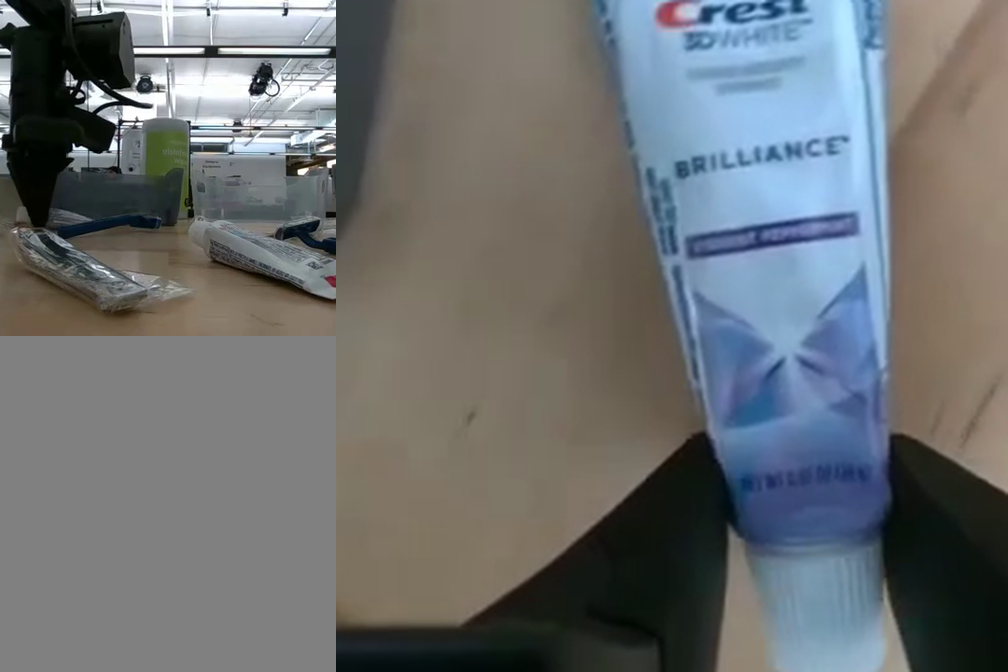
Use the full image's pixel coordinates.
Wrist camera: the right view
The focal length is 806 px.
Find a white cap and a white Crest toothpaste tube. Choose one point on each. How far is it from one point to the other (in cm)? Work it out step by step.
White cap: at (823, 619), depth: about 9.8 cm
White Crest toothpaste tube: at (763, 210), depth: about 8.3 cm
Gap across the image: about 4.8 cm
Depth gap = 9.8 - 8.3 = 1.5 cm
Distance = sqrt(gap across the image^2 + depth gap^2) = sqrt(4.8^2 + 1.5^2) = 5.0 cm
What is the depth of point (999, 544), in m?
0.072
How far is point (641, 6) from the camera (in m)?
0.080
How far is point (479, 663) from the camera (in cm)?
3.5
